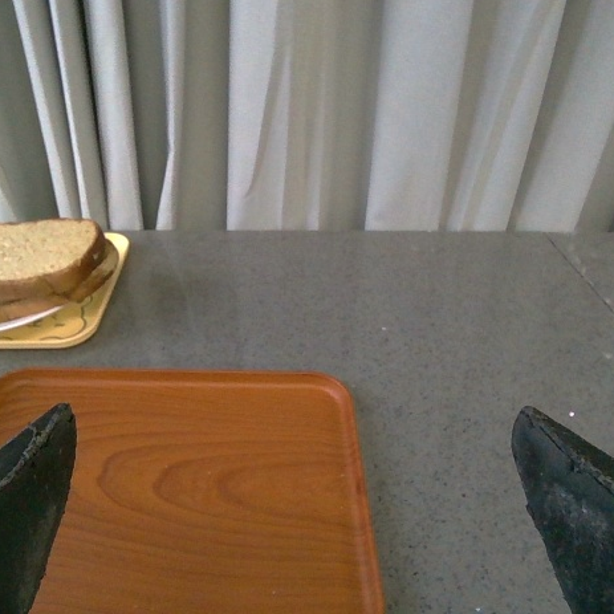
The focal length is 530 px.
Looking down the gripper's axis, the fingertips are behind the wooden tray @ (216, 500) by 6.7 in.
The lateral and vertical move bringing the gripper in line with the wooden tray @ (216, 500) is 1.3 in to the left and 9.0 in down.
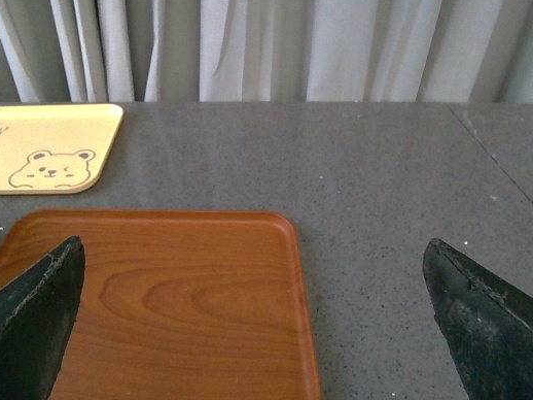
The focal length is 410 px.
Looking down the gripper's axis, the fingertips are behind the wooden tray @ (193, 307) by 6.8 in.
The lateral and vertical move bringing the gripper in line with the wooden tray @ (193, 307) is 1.3 in to the left and 9.0 in down.
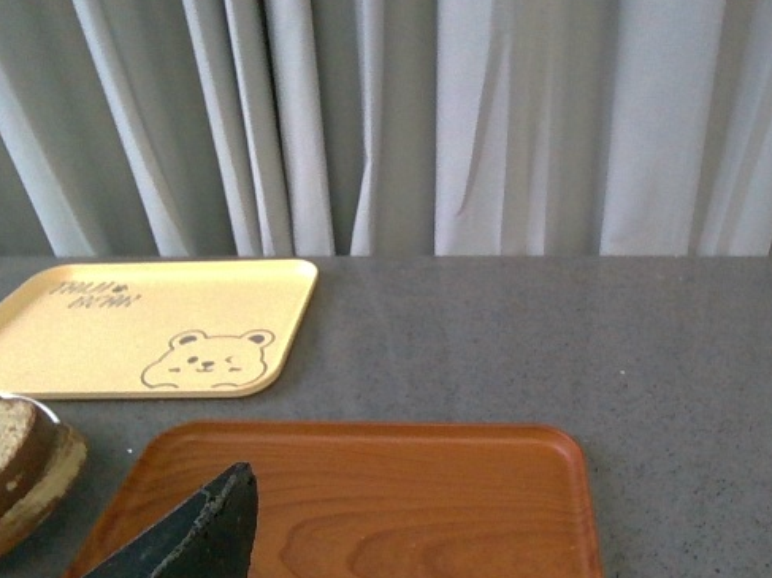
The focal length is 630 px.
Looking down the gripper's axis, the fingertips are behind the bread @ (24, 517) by 6.8 in.
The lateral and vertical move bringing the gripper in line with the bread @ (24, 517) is 9.9 in to the left and 7.3 in down.
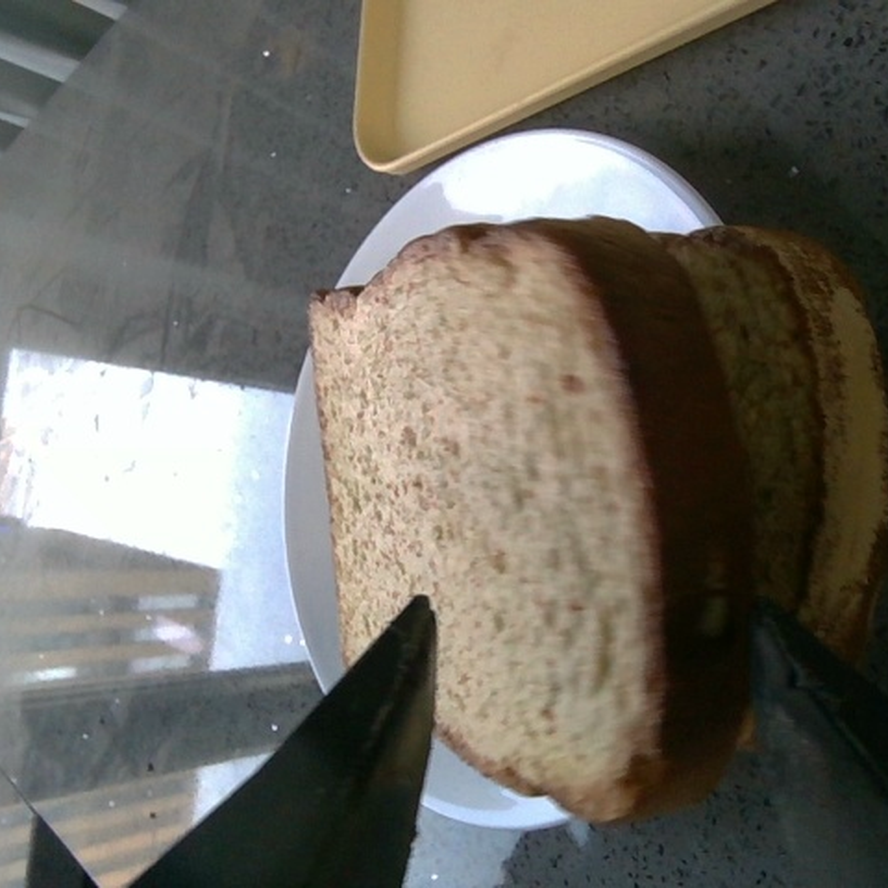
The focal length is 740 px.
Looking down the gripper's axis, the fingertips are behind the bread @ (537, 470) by 1.0 in.
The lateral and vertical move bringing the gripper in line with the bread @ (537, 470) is 0.3 in to the left and 0.3 in up.
